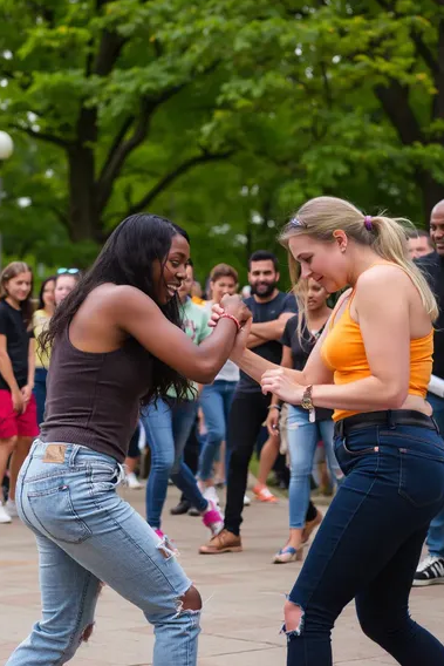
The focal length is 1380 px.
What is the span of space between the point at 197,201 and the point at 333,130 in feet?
34.4

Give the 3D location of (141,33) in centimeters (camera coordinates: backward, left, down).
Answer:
(-2194, 128, -475)

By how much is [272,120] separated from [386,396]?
1929cm

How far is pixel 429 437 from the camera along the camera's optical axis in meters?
4.37

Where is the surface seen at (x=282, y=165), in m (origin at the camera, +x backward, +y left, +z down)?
(-22.49, -0.99, -2.72)

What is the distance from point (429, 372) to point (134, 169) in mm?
24430

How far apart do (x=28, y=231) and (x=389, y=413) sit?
73.1 feet

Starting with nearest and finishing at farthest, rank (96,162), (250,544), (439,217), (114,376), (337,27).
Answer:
(114,376) → (439,217) → (250,544) → (337,27) → (96,162)

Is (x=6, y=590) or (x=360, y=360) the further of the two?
(x=6, y=590)

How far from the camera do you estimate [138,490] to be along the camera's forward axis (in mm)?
14261

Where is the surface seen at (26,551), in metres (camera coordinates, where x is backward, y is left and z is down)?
(-9.68, 1.37, 1.53)

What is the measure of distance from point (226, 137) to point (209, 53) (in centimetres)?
158

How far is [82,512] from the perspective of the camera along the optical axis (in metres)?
3.99

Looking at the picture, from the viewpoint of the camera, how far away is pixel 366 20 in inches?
800

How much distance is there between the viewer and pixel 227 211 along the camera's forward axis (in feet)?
97.1

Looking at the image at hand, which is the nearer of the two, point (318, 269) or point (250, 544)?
point (318, 269)

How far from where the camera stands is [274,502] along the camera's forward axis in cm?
1329

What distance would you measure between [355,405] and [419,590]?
13.1ft

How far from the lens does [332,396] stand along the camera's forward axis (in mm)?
4280

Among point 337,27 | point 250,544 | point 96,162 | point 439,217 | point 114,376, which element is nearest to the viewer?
point 114,376

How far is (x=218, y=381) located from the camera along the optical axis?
12366mm

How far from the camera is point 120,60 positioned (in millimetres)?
25645

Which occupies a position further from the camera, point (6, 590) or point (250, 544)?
point (250, 544)
